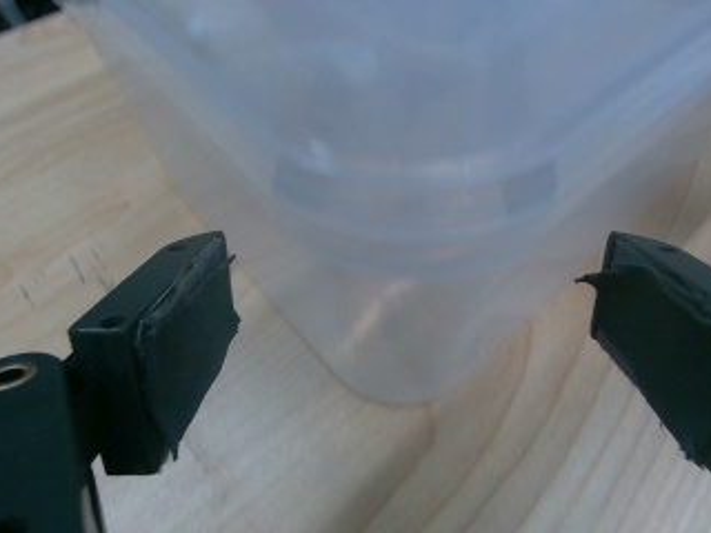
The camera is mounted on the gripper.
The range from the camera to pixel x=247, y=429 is 161 millimetres.
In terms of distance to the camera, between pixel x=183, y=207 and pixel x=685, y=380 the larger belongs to pixel x=183, y=207.
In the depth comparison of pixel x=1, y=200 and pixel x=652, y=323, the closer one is pixel x=652, y=323.
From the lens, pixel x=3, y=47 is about 300 millimetres away.
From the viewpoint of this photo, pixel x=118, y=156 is 240 millimetres away.
